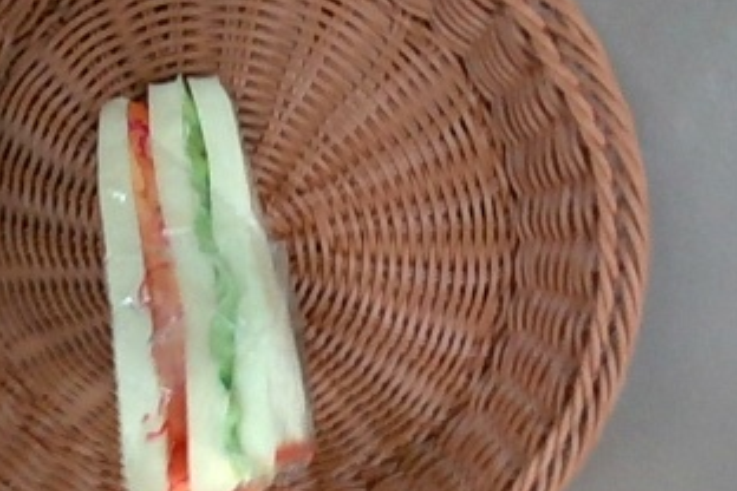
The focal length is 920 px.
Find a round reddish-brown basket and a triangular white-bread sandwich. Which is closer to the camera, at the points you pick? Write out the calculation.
Round reddish-brown basket: pixel (440, 133), depth ≈ 33.5 cm
Triangular white-bread sandwich: pixel (213, 411), depth ≈ 26.9 cm
Comparison: 26.9 < 33.5
Closer to the camera: triangular white-bread sandwich
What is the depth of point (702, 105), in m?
0.329
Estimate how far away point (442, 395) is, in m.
0.367
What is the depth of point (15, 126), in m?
0.353
